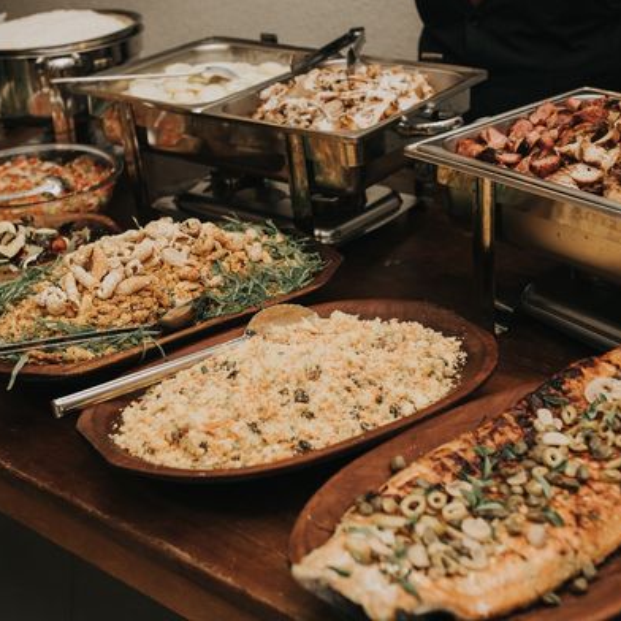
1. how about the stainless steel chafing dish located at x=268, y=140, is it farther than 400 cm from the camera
No
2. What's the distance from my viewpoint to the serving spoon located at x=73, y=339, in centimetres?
174.8 cm
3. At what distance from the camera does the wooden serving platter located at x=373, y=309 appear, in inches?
70.4 in
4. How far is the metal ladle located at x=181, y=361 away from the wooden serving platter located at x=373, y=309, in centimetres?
24.8 cm
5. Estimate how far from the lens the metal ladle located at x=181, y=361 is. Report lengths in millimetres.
1713 mm
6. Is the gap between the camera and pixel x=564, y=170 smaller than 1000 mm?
No
